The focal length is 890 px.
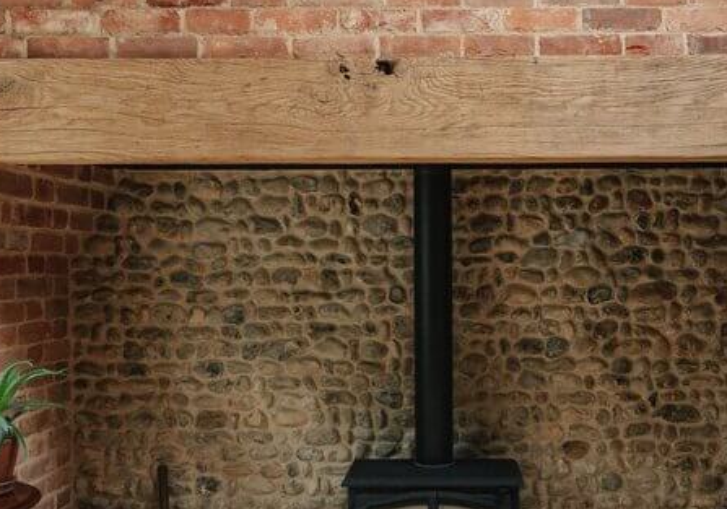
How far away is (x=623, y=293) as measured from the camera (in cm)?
386

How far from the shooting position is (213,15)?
2.89m

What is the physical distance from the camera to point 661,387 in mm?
3833

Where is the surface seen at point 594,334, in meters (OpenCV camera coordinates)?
(1.01, 0.35, 3.86)

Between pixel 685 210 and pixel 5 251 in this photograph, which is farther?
pixel 685 210

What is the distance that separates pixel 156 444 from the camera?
392 centimetres

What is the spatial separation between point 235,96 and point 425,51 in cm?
62

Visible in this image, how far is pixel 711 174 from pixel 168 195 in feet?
7.76

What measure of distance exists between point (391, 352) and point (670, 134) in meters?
1.60

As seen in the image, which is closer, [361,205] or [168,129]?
[168,129]

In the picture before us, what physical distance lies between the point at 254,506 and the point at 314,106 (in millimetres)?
1959

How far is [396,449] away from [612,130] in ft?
5.84

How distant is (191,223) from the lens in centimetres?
396

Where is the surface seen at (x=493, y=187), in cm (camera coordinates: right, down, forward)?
(57, -28, 390)

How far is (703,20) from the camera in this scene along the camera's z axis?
9.33 ft

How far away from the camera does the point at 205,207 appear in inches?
156

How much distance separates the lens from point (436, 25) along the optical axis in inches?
113

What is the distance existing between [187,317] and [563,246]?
1.69m

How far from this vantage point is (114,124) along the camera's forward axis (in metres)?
2.85

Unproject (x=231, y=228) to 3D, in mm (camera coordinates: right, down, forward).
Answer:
(-580, -107, 3946)
